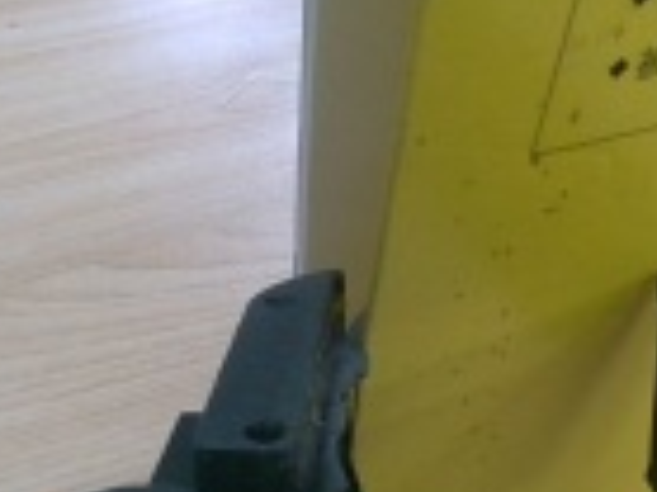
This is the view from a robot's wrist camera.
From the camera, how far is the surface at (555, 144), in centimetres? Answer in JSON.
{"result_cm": 8.3}
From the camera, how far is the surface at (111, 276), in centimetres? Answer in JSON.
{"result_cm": 24.7}
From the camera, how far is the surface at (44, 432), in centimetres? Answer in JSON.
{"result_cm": 21.0}
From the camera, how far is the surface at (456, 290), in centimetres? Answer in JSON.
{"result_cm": 8.9}
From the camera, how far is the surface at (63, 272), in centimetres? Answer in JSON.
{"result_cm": 24.7}
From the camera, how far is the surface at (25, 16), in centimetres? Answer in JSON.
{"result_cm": 34.0}
